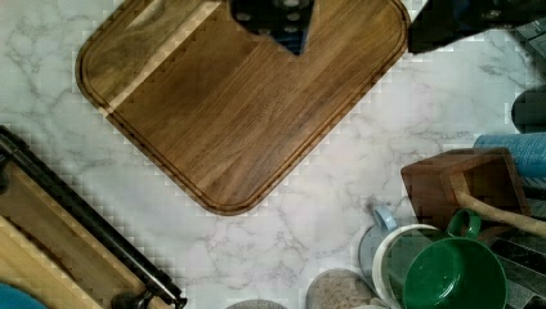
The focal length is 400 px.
1. what depth is the utensil holder at pixel column 464, row 180 at
I need it in centimeters.
~51.9 cm.
2. Could you estimate how far the handle at pixel column 84, row 215 is from the camera? I need it in centimeters.
~44.5 cm.
3. distance from camera to the green mug at pixel column 453, row 273? I need it in centimeters.
~47.5 cm.
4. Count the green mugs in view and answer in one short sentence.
There is one green mug.
5. Give the depth of the dark brown tray at pixel column 238, row 108 relative to the camera. I need it in centimeters.
~53.2 cm.
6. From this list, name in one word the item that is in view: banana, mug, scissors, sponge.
Mug
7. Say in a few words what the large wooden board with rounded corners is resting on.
a white marbled surface
